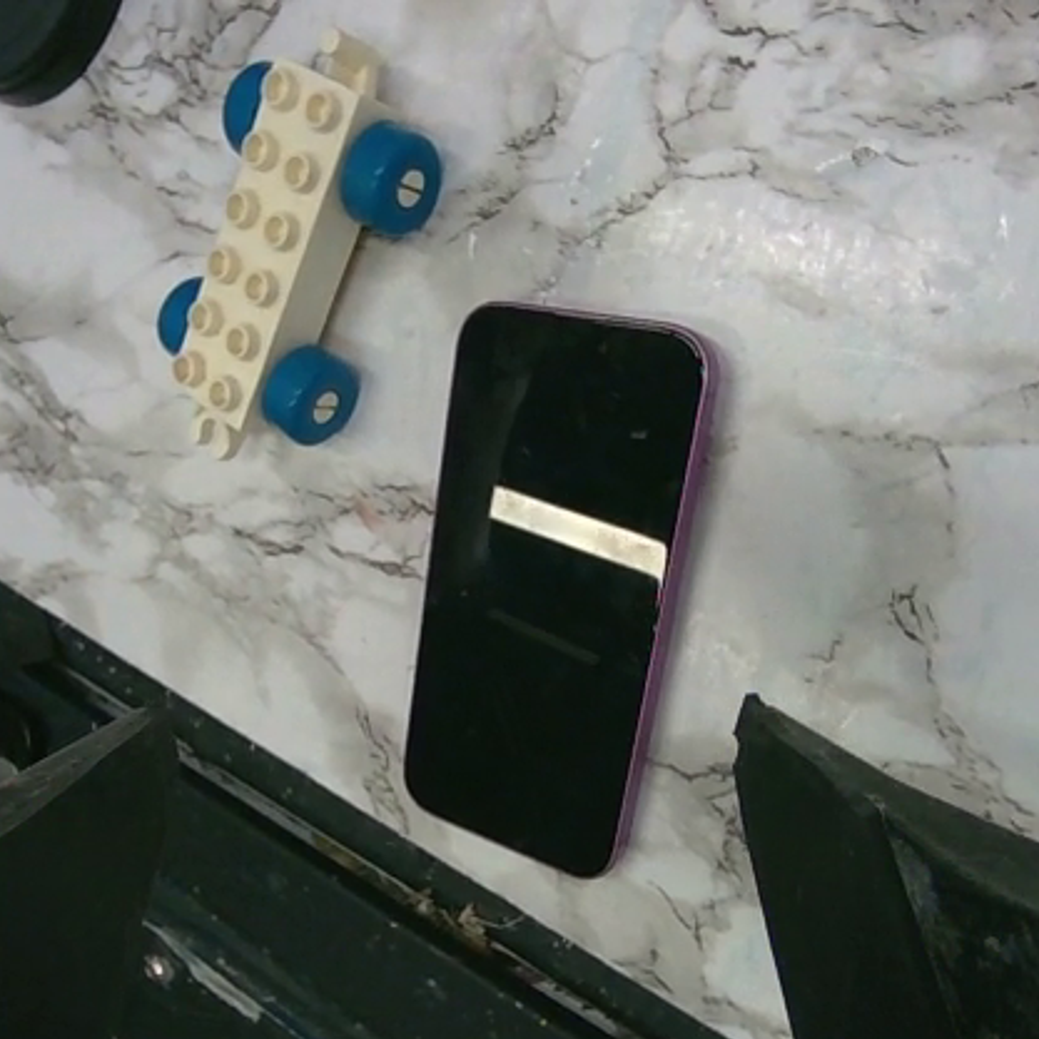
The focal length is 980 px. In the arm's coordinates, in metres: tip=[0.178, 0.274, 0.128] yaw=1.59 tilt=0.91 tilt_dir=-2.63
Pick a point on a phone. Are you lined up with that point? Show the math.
Phone: at (576, 412)
Going straight down, the gripper lands at: (704, 639)
Offset right in the image: about -0.029 m
Offset up in the image: about 0.057 m
Image right, in the arm's axes = (cos(yaw), sin(yaw)) = (cos(1.59), sin(1.59)) = (-0.019, 1.000)
Image up, in the arm's axes = (-sin(yaw), cos(yaw)) = (-1.000, -0.019)
Move = offset right * image right + offset up * image up = -0.029 * (-0.019, 1.000) + 0.057 * (-1.000, -0.019) = (-0.056, -0.030) m
Target = tip + move = (0.178, 0.274) + (-0.056, -0.030) = (0.122, 0.244) m
Length of the move = sqrt((-0.056)^2 + (-0.030)^2) = 0.064 m
Lined up (within 0.02 m)? 0.064 >= 0.02, so no
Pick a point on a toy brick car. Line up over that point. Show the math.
Toy brick car: at (332, 168)
Going straight down, the gripper lands at: (704, 639)
Offset right in the image: about -0.089 m
Offset up in the image: about 0.121 m
Image right, in the arm's axes = (cos(yaw), sin(yaw)) = (cos(1.59), sin(1.59)) = (-0.019, 1.000)
Image up, in the arm's axes = (-sin(yaw), cos(yaw)) = (-1.000, -0.019)
Move = offset right * image right + offset up * image up = -0.089 * (-0.019, 1.000) + 0.121 * (-1.000, -0.019) = (-0.119, -0.091) m
Target = tip + move = (0.178, 0.274) + (-0.119, -0.091) = (0.059, 0.183) m
Length of the move = sqrt((-0.119)^2 + (-0.091)^2) = 0.150 m
Already lined up (within 0.02 m)? 0.150 >= 0.02, so no
